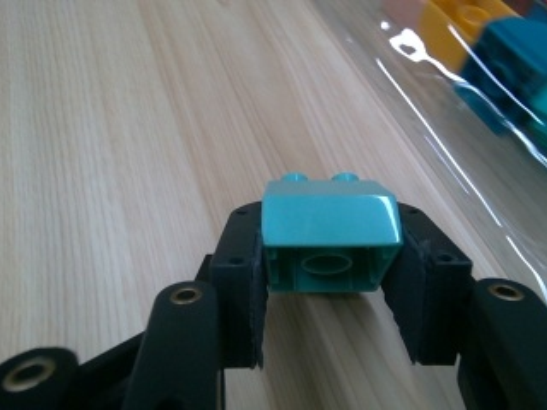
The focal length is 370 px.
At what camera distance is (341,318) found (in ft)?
0.363

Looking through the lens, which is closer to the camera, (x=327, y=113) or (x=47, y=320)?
(x=47, y=320)

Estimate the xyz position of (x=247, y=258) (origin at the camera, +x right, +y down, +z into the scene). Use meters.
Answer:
(-0.005, 0.010, 0.072)

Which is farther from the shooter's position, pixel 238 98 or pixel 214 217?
pixel 238 98

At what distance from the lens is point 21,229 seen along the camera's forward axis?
12.9 cm

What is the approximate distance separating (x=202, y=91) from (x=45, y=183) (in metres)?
0.070

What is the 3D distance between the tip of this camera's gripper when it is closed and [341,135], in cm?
5.0

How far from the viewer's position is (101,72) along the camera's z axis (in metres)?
0.167

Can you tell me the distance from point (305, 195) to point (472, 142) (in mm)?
97

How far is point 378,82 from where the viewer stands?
161 mm

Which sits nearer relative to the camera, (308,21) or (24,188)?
(24,188)

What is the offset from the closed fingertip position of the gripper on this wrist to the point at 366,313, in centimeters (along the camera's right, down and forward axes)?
(1.3, 2.6, -0.2)

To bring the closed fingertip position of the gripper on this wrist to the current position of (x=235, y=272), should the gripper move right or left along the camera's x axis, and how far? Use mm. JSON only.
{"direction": "left", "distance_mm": 22}

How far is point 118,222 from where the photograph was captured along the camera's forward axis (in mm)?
130

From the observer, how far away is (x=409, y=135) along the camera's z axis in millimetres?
146

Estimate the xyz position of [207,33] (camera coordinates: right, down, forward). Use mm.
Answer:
(-31, -82, 179)

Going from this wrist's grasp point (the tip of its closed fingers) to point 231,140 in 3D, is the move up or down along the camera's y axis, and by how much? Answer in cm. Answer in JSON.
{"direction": "up", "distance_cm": 3.2}

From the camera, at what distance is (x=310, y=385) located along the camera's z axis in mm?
103

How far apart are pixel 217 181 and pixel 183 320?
8.1cm

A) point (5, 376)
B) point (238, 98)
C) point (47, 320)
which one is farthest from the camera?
point (238, 98)

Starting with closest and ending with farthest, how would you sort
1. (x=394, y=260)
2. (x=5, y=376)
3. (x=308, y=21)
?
(x=5, y=376) < (x=394, y=260) < (x=308, y=21)

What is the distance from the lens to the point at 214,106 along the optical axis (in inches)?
6.11

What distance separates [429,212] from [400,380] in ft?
0.188

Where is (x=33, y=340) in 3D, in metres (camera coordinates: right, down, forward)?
(-0.070, 0.040, 0.111)

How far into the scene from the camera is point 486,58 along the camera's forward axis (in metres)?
0.140

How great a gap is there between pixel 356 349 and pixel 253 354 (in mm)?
46

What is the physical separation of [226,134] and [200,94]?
0.025 meters
